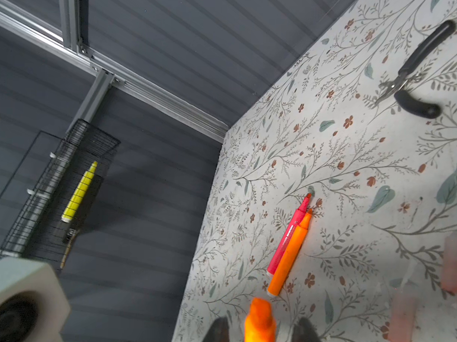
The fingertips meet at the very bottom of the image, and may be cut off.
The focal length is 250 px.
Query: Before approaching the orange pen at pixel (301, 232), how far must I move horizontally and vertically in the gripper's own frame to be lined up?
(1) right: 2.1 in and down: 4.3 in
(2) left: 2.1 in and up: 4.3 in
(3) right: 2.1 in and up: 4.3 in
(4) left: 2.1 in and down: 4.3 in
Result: (1)
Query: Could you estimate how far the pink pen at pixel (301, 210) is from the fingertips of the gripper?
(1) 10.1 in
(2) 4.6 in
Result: (1)
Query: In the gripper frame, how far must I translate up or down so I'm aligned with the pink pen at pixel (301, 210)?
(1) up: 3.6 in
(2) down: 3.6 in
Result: (2)
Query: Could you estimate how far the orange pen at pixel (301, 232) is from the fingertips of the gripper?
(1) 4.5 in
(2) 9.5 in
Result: (2)
